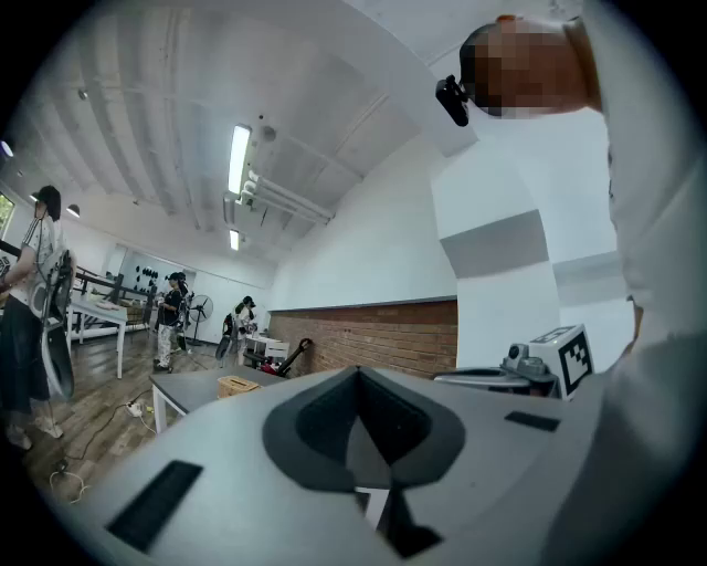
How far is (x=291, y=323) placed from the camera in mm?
3133

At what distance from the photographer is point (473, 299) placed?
651 mm

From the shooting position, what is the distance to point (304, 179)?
2.213 meters

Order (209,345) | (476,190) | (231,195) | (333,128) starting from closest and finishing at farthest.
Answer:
(476,190) < (333,128) < (231,195) < (209,345)

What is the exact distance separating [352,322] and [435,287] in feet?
3.076

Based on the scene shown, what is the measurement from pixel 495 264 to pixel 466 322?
0.278 m

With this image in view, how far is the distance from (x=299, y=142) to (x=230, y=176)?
44.73 inches

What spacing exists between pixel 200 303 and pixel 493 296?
241.75 inches

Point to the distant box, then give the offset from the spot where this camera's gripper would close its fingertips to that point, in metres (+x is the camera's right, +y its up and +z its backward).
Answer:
(235, 385), offset (-0.570, -0.426, -0.500)

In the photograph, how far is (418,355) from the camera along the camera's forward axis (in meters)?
0.980

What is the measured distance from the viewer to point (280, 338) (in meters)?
3.523

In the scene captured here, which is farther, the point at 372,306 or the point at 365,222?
the point at 365,222

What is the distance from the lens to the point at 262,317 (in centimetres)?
504.2

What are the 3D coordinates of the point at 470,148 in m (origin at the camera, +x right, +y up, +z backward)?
(0.588, 0.694, -0.617)

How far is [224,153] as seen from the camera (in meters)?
1.834

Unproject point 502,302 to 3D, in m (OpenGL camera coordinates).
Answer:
(0.594, -0.078, -0.548)

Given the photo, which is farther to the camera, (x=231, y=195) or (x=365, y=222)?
(x=231, y=195)

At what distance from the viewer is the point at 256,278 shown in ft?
16.926
